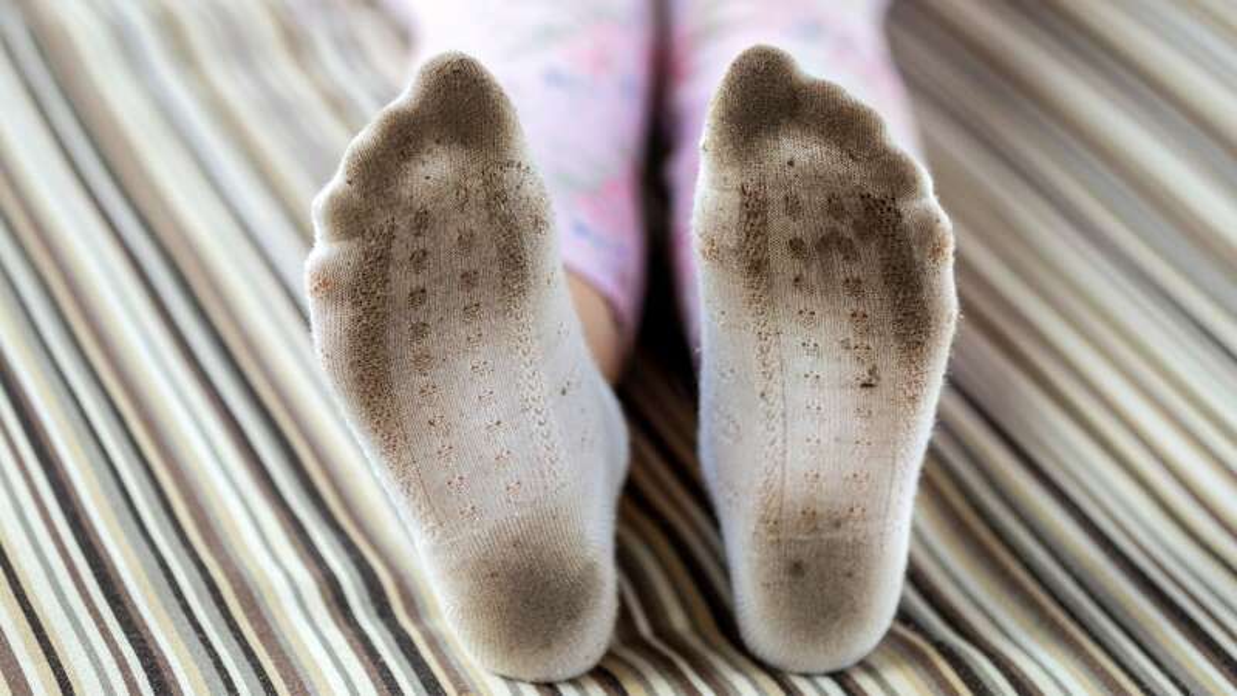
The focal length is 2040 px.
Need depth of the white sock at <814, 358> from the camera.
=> approx. 61.2cm
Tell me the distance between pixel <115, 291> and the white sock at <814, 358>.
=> approx. 30.9cm
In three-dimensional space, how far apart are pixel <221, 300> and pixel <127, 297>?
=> approx. 3.6cm
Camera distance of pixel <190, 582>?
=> approx. 68.9cm
